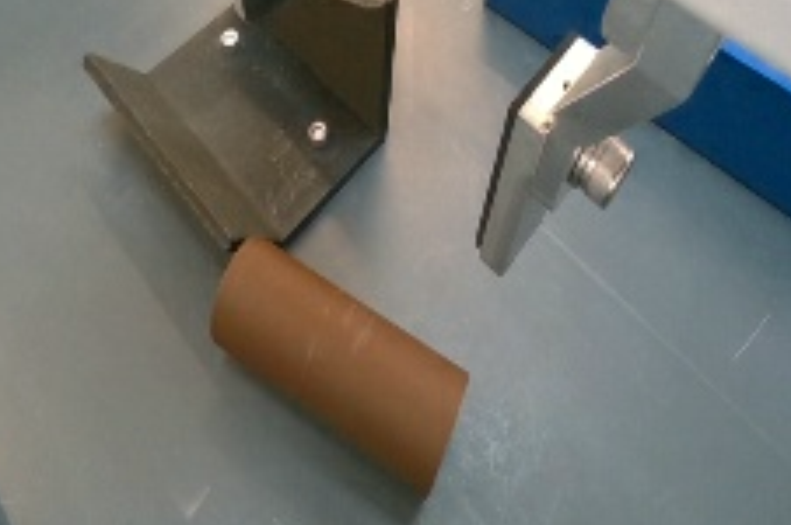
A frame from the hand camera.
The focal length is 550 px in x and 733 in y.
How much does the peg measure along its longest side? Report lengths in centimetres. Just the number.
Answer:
9.9
